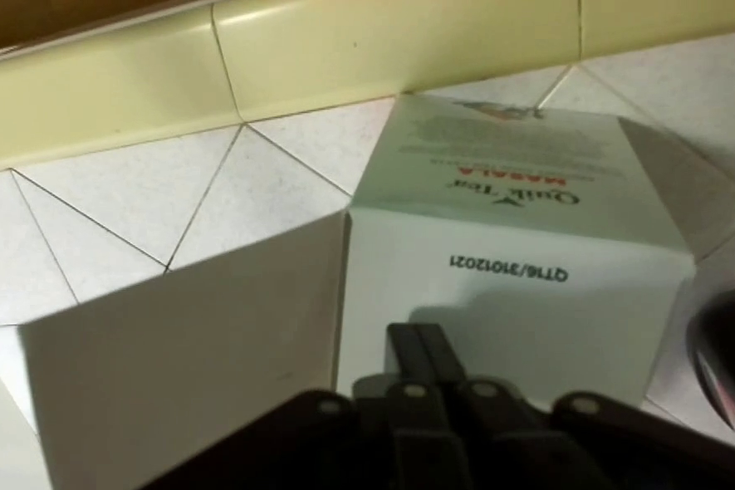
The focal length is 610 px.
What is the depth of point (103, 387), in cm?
13.4
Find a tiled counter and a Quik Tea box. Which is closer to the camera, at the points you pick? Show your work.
Tiled counter: pixel (279, 185), depth ≈ 32.2 cm
Quik Tea box: pixel (515, 227), depth ≈ 16.6 cm
Comparison: 16.6 < 32.2
Answer: Quik Tea box
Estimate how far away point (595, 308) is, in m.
0.171
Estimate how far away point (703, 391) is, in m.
0.307
